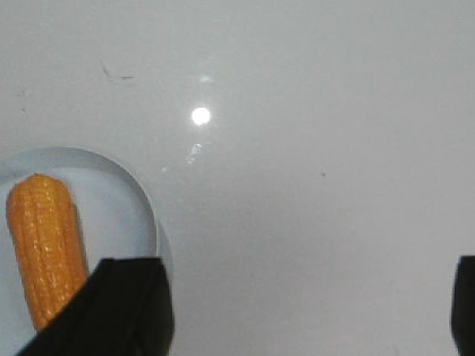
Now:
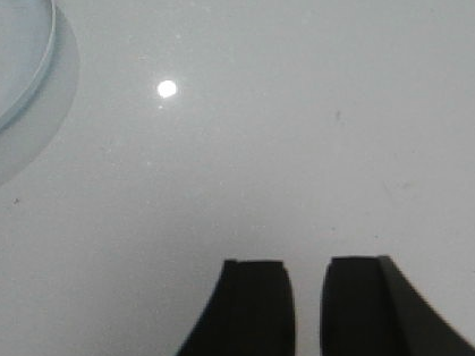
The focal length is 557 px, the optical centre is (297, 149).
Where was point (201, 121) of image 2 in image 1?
[275, 351]
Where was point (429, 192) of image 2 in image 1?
out of view
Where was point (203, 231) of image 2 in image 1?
out of view
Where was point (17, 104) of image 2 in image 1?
hidden
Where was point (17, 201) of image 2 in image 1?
out of view
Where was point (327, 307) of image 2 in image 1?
on the gripper
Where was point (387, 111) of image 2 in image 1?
[439, 355]
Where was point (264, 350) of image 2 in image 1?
on the gripper
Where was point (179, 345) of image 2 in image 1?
out of view
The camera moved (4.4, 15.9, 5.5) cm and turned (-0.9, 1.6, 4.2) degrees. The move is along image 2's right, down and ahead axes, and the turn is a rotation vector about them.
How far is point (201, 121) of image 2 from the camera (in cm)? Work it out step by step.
Match in image 1: (275, 351)
Lens distortion: small
Without the rotation = (275, 351) rotated by (0.9, -1.6, -4.2) degrees = (274, 343)
Parallax in y = 343 - 121 = 222 px
Pixels from centre = 343 - 149 = 194 px
Depth = (focal length * move down - pixels from centre * move ahead) / parallax = (557 * 15.9 - 194 * 5.5) / 222 = (8856.3 - 1067) / 222 = 7789.3 / 222 = 35.1 cm
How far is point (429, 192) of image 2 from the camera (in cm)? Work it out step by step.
Match in image 1: out of view, so can't triangulate
Estimated depth: about 33.2 cm
